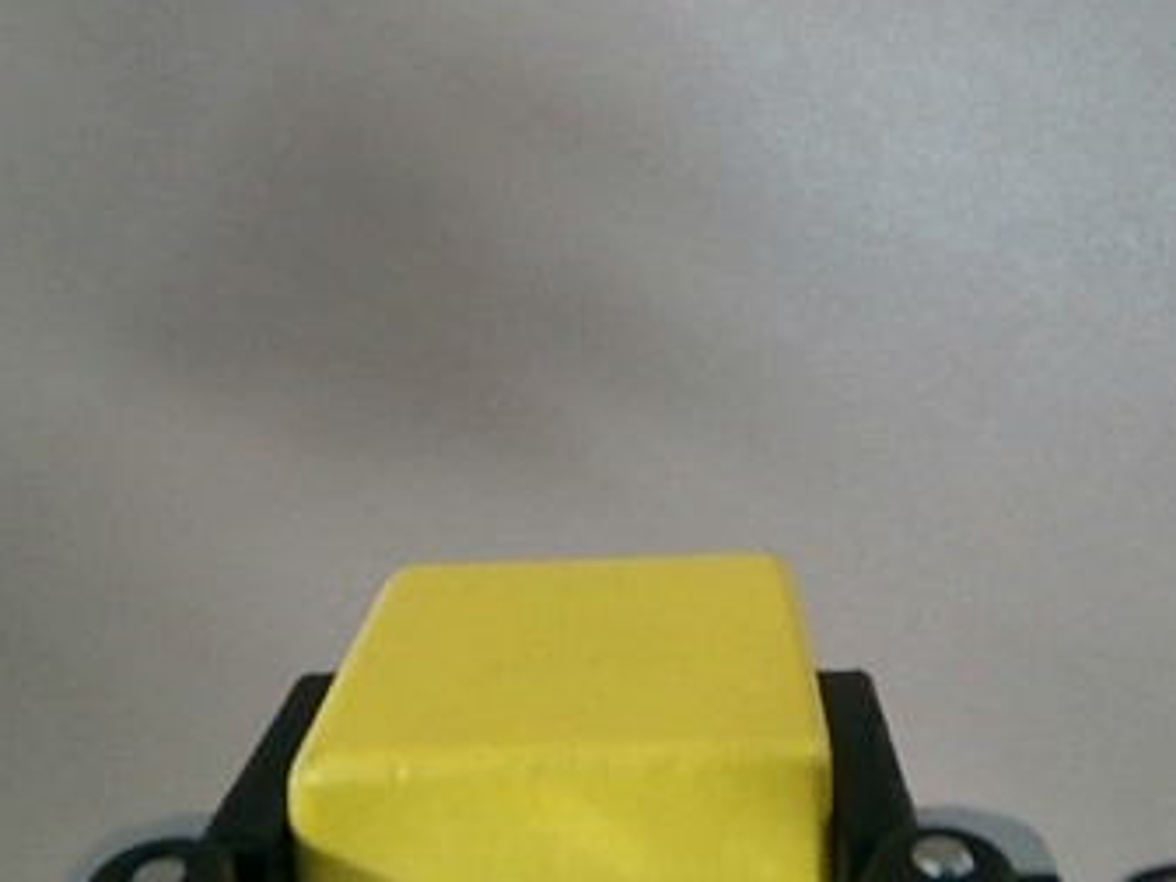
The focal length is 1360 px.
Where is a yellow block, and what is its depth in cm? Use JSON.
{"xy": [558, 764], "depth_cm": 11.8}
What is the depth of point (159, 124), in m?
0.34
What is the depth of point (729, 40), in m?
0.34
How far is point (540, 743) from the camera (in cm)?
12.0
